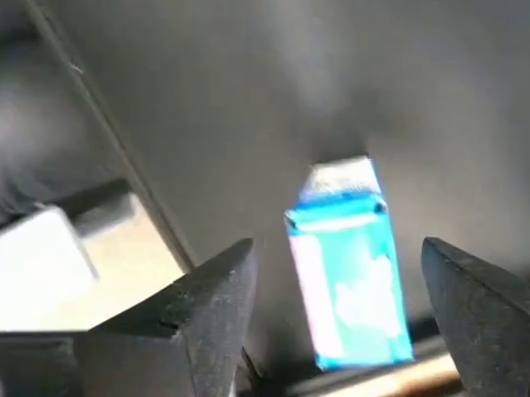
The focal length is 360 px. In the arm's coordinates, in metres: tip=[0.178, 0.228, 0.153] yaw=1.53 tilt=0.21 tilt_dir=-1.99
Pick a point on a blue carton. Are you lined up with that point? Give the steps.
Blue carton: pixel (339, 229)
Spot straight below the gripper: (357, 224)
Offset right in the image ≈ -0.007 m
Offset up in the image ≈ -0.003 m
Image right, in the arm's axes = (cos(yaw), sin(yaw)) = (cos(1.53), sin(1.53)) = (0.041, 0.999)
Image up, in the arm's axes = (-sin(yaw), cos(yaw)) = (-0.999, 0.041)
Move = offset right × image right + offset up × image up = -0.007 × (0.041, 0.999) + (-0.003) × (-0.999, 0.041) = (0.003, -0.007) m
Goal = tip + move = (0.178, 0.228) + (0.003, -0.007) = (0.181, 0.221) m
Length of the move = √(0.003² + (-0.007)²) = 0.008 m
Lined up (within 0.02 m)? 0.008 < 0.02, so yes
